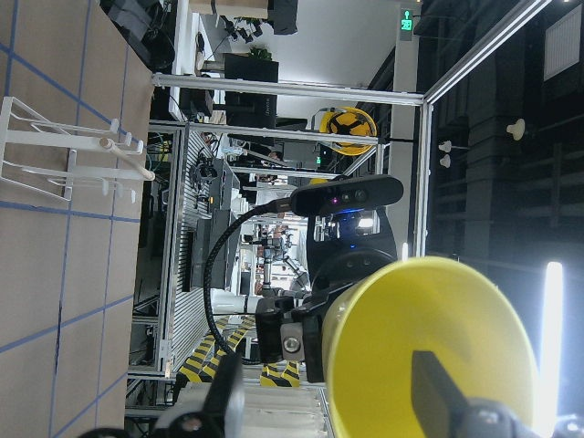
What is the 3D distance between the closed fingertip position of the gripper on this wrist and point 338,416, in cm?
5.6

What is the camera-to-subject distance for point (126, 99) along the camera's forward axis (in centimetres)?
114.4

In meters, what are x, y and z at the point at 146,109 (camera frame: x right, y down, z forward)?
(-0.461, -0.334, 1.301)

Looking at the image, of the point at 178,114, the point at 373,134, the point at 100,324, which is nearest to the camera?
the point at 100,324

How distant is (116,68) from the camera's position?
1.082 m

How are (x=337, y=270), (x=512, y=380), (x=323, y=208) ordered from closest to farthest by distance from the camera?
(x=512, y=380) → (x=337, y=270) → (x=323, y=208)

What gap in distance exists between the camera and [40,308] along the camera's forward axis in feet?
2.673

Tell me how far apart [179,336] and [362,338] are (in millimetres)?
2017

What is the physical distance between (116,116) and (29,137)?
1.559ft

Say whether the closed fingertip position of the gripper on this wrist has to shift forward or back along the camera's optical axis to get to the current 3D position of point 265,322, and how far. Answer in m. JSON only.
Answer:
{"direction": "forward", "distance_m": 0.073}

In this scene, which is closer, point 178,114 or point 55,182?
point 55,182

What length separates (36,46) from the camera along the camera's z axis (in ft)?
2.411

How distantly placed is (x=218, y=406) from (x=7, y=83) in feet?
2.475

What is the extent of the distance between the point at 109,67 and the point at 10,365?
70.5cm

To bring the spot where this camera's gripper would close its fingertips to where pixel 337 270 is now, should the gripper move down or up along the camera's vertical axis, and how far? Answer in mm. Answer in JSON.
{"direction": "up", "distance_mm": 22}

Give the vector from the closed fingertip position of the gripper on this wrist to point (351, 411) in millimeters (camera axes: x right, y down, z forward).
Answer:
(16, 39, 51)

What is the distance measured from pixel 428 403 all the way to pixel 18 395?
2.895ft

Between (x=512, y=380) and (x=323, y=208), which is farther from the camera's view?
(x=323, y=208)

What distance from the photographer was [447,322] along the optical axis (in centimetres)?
21.7

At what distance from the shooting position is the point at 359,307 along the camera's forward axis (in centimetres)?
22.8

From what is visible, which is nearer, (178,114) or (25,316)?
(25,316)

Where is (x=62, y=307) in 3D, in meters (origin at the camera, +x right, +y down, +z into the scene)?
(-0.500, 0.192, 0.903)

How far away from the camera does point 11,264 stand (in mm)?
714

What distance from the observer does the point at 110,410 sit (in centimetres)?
122.5

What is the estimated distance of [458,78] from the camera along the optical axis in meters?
1.112

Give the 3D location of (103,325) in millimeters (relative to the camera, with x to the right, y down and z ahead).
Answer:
(-517, 288, 1132)

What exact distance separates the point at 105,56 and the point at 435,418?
3.661 feet
